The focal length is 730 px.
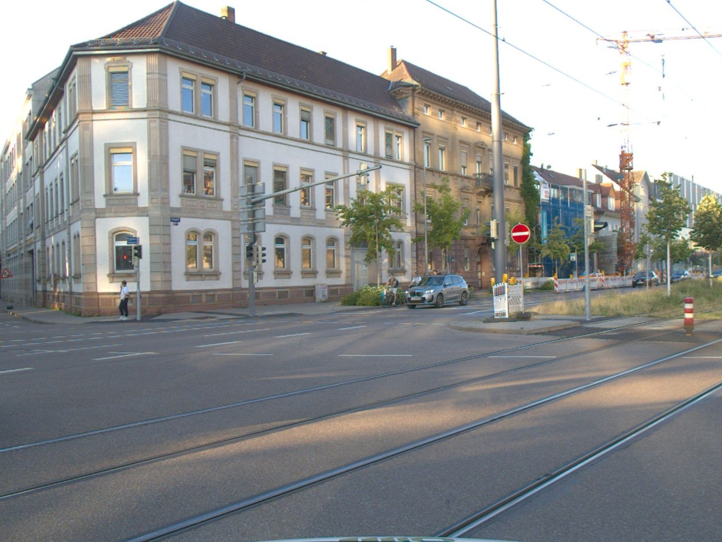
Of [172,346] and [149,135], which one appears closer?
[172,346]

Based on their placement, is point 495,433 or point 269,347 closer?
point 495,433

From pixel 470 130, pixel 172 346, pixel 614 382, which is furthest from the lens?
pixel 470 130

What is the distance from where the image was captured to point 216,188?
37.8 metres

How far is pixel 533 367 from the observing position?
11622 mm

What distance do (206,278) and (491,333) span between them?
21926 millimetres

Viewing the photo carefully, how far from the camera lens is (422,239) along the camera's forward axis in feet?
164

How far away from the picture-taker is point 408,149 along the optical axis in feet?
175

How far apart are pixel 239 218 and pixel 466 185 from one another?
27.1 metres

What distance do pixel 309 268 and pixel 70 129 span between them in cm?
1525

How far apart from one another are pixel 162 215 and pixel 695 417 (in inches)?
1197

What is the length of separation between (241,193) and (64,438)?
28.3 m

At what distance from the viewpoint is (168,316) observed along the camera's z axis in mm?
33622

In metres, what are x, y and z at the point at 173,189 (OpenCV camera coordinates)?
(-9.10, -3.79, 35.25)

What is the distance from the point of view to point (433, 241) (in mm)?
49618

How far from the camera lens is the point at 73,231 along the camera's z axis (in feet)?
126

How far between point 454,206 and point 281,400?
4202 cm

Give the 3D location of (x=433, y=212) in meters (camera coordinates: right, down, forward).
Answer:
(5.01, -3.79, 50.15)

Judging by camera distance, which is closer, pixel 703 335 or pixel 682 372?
pixel 682 372

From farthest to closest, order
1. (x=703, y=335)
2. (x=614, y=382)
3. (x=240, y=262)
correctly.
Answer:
(x=240, y=262) > (x=703, y=335) > (x=614, y=382)

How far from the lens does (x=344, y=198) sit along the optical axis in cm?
4694

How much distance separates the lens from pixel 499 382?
10.0m

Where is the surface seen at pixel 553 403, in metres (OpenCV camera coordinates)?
(2.20, 1.44, 8.34)
